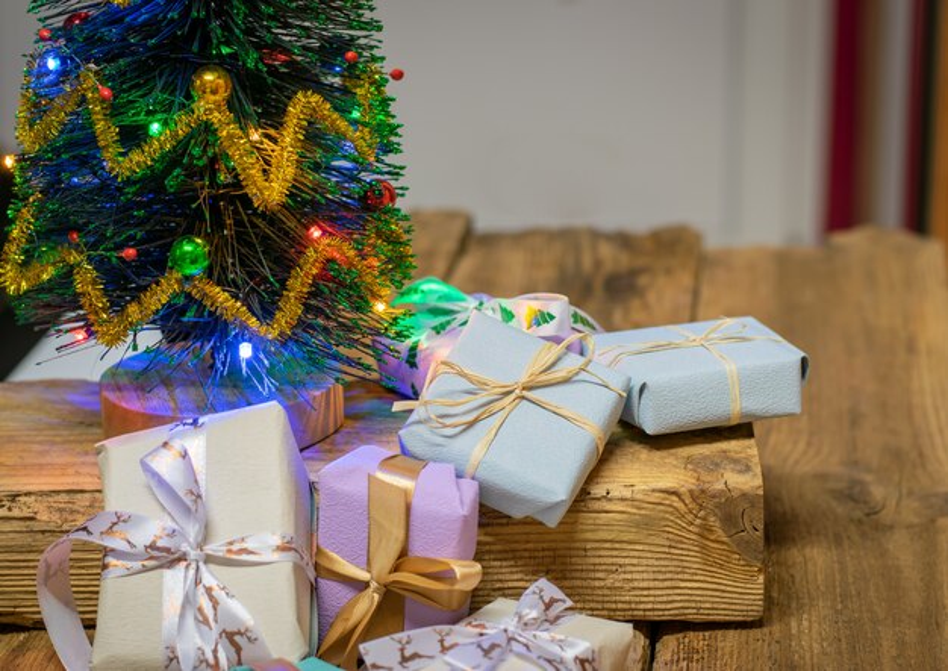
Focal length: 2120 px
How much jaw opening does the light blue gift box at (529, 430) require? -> Approximately 7.4 cm
